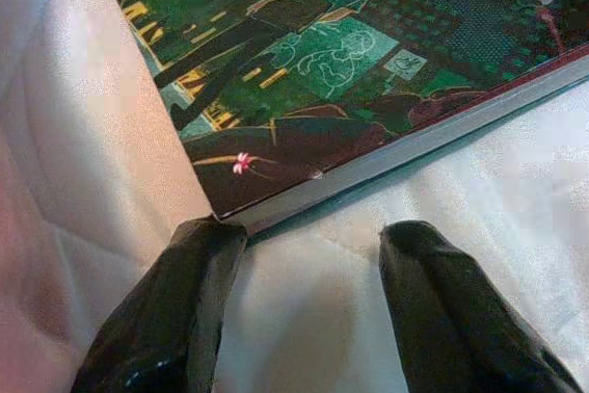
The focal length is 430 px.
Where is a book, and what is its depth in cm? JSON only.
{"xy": [313, 68], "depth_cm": 11.3}
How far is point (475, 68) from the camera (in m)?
0.11
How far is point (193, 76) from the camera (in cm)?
11.6
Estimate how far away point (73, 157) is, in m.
0.12
